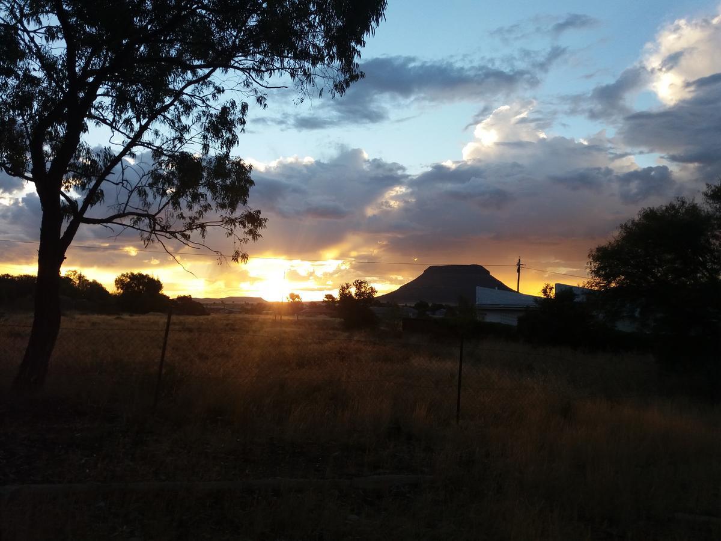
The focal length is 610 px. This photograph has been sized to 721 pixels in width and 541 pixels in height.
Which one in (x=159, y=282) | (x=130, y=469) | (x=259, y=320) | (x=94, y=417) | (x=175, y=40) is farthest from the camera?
(x=159, y=282)

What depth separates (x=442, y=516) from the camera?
5566mm

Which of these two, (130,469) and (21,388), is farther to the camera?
(21,388)

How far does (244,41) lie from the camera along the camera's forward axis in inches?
367

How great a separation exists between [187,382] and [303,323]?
128ft

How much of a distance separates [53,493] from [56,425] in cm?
225

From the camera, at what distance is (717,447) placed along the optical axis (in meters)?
8.91

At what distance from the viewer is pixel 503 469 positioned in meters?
6.89

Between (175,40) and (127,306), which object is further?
(127,306)

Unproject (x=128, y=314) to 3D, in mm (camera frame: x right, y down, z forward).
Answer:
(-17511, 3293, 46125)

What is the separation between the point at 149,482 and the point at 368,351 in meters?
13.7

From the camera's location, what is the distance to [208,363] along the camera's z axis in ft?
42.7

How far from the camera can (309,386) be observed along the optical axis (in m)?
10.2

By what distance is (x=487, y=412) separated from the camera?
9906mm

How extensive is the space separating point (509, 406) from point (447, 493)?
438 cm

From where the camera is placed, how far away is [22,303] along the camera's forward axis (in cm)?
4197

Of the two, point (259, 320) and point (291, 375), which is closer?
point (291, 375)

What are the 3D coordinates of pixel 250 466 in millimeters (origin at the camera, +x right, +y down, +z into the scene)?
(-1176, 2104, 6543)

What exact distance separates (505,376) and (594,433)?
5.01 metres

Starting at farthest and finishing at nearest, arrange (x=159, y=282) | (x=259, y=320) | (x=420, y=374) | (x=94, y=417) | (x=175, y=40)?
(x=159, y=282) > (x=259, y=320) > (x=420, y=374) > (x=175, y=40) > (x=94, y=417)

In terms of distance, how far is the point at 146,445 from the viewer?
6.91m

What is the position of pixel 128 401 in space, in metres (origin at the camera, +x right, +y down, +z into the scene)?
(-3.19, 1.80, 8.38)

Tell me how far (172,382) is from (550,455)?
546cm
